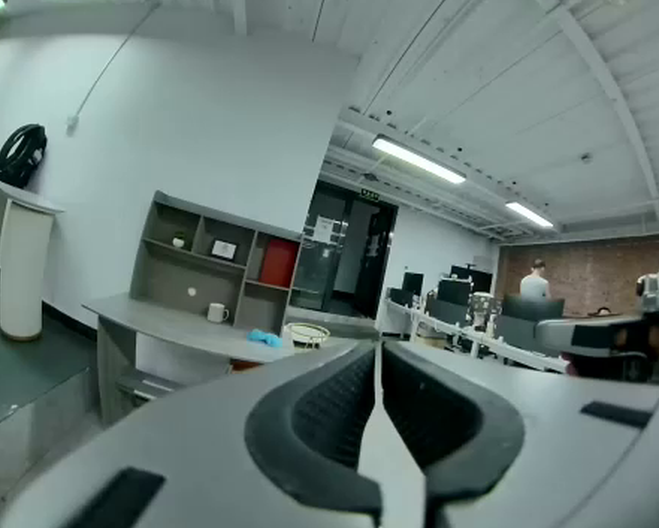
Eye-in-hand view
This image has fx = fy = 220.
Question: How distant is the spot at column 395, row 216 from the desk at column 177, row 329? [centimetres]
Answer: 411.1

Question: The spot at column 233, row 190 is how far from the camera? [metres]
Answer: 1.339

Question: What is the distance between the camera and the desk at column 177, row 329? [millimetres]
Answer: 994

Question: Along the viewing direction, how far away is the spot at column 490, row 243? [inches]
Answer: 189.3

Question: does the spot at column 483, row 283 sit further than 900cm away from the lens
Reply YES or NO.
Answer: NO

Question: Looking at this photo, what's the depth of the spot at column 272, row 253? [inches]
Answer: 53.8

